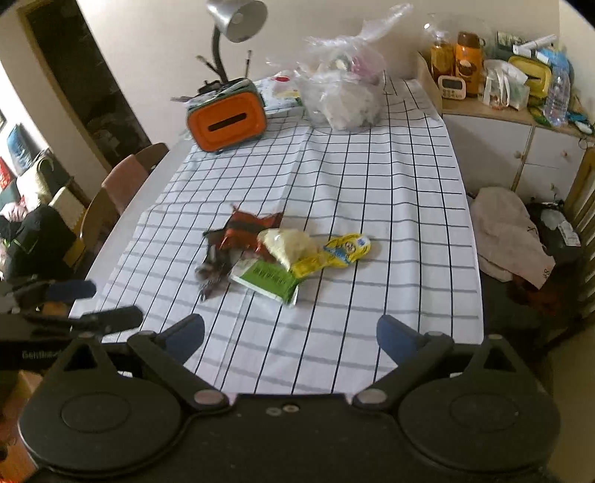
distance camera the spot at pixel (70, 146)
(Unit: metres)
1.482m
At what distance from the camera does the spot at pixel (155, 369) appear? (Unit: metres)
0.065m
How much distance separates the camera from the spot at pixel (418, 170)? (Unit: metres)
0.472m
